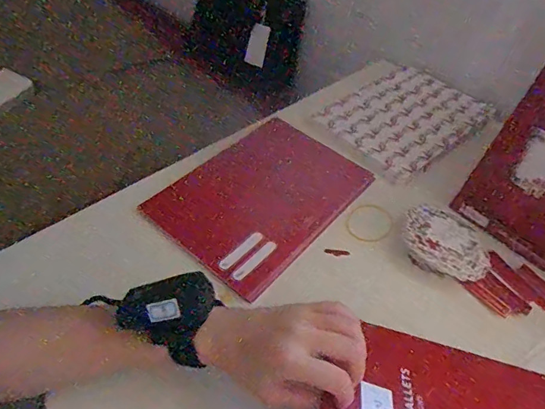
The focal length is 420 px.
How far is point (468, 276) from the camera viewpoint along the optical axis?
0.455 meters

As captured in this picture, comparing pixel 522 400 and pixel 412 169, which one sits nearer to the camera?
pixel 522 400

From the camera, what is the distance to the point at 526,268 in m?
0.497

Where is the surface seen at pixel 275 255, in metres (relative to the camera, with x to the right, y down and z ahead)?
(0.003, 0.057, 0.467)

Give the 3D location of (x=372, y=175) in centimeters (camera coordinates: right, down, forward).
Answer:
(13.2, -3.9, 56.1)

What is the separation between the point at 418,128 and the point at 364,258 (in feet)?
0.849

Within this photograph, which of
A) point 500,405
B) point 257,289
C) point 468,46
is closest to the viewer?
point 500,405

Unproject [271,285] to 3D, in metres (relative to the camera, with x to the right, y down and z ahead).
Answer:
(-0.001, 0.086, 0.446)

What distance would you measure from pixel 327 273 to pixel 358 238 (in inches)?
2.65

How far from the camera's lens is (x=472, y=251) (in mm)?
470

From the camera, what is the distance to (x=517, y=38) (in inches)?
27.14

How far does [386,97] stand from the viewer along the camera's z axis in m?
0.680

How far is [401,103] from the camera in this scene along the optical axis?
0.670m

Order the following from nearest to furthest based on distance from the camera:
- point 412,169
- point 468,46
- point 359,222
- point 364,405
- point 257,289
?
point 364,405, point 257,289, point 359,222, point 412,169, point 468,46

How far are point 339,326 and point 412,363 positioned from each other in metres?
0.106

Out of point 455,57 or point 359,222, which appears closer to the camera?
point 359,222

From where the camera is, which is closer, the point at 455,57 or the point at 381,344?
the point at 381,344

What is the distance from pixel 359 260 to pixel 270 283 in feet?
0.355

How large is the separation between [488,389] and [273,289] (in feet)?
0.698

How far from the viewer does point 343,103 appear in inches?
26.09

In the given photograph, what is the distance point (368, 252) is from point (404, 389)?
16.8 centimetres

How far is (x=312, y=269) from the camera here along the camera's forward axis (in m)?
0.464

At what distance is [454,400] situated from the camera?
14.03 inches
